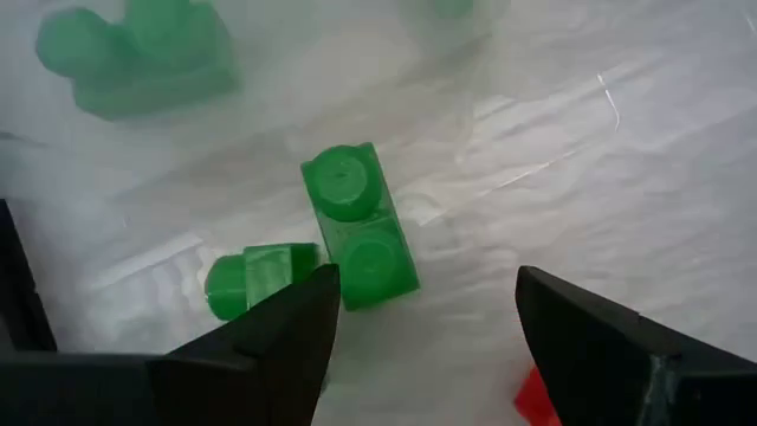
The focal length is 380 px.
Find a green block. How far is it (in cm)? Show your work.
Position in the image: (348, 191)
Endpoints: (334, 146), (384, 301)
Span in the image = sqrt((384 - 334)^2 + (301 - 146)^2) = 163 px
Real span ≈ 6.0 cm
Depth = focal length * real span / span in the image = 380 * 6.0 / 163 = 14.0 cm
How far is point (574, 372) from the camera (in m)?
0.08
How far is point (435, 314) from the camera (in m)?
0.18
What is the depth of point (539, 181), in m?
0.18
